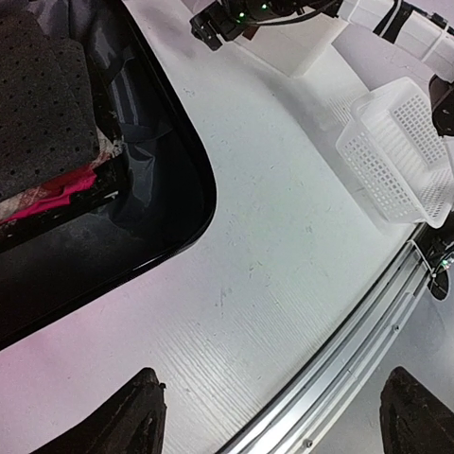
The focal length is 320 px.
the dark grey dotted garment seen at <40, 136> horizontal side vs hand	Left.
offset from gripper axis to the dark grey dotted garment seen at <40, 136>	Left by 204 millimeters and up by 59 millimeters.
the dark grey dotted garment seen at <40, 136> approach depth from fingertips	172 millimeters.
